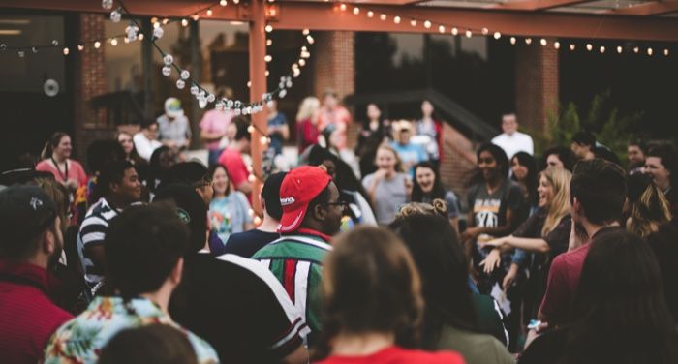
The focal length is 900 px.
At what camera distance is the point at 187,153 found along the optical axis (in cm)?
1566

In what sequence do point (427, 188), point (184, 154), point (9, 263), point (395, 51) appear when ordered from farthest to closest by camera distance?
point (395, 51), point (184, 154), point (427, 188), point (9, 263)

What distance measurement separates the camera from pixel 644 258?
317cm

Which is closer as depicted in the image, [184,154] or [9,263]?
[9,263]

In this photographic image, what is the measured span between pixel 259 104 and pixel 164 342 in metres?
6.57

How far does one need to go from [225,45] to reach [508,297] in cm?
1333

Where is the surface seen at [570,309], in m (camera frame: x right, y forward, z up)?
(0.91, 3.52, -0.50)

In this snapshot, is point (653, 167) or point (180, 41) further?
point (180, 41)

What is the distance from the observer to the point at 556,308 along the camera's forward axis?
4039mm

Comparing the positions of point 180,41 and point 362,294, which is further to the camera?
point 180,41

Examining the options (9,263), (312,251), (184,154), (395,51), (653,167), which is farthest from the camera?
(395,51)

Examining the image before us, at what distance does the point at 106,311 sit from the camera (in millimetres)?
2855

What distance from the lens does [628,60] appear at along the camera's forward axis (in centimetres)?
2034

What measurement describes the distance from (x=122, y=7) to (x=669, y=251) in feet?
14.8

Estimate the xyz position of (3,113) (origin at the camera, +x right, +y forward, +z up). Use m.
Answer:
(-5.67, 15.23, 1.15)

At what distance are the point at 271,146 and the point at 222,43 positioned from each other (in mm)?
6967

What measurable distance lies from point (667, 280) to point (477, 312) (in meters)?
1.74

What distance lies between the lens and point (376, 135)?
16.7 metres

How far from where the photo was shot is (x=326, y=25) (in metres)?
9.93

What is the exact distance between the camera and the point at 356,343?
2387 millimetres

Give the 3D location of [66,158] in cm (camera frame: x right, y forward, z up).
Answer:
(-311, 1028, 27)

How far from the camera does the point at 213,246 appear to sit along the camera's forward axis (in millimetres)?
5219

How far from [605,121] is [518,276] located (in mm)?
12371
